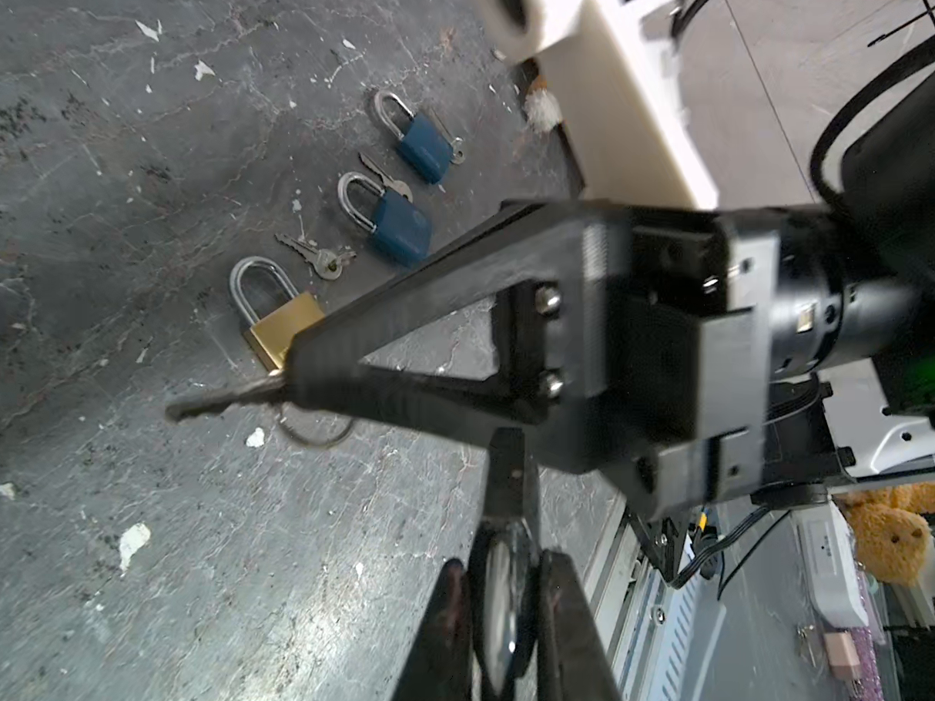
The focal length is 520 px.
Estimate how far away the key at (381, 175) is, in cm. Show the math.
Real span ~ 3.9 cm
Endpoints: (359, 159), (412, 198)
Span in the image = sqrt((412 - 359)**2 + (198 - 159)**2) = 66 px
Distance = focal length * real span / span in the image = 520 * 3.9 / 66 = 30.7 cm
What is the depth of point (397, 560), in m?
0.247
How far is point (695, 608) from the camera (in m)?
0.438
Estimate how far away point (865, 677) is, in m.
0.639
